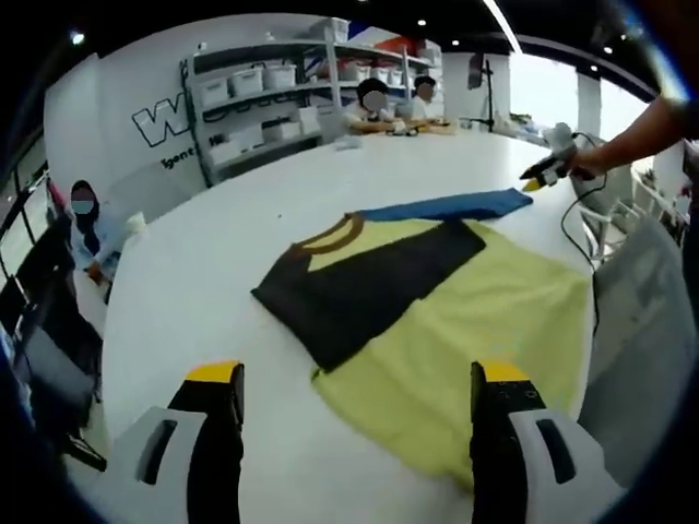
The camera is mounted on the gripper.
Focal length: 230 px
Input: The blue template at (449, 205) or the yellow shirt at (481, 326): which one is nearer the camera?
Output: the yellow shirt
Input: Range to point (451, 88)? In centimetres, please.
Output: roughly 372.0 centimetres
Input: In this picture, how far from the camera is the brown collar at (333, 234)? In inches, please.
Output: roughly 15.2 inches
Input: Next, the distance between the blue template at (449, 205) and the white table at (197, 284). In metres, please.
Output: roughly 0.492 metres
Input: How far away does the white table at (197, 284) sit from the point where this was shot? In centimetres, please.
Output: roughly 32.4 centimetres
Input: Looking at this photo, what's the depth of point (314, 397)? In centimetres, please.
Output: roughly 18.1 centimetres
